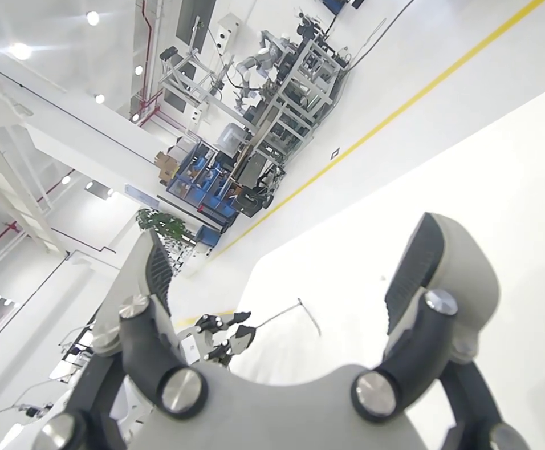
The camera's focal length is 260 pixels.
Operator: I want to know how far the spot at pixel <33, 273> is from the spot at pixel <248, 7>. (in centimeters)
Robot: approximately 892.6 centimeters
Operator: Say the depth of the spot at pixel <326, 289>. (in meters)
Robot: approximately 0.428 meters
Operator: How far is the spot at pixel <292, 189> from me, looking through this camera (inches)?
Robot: approximately 127.6 inches
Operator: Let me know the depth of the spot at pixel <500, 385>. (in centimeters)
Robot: approximately 18.3 centimeters
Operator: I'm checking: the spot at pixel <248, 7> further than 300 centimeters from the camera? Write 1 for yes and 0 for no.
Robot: 1
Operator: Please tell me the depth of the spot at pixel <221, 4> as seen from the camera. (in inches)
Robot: approximately 247.9 inches
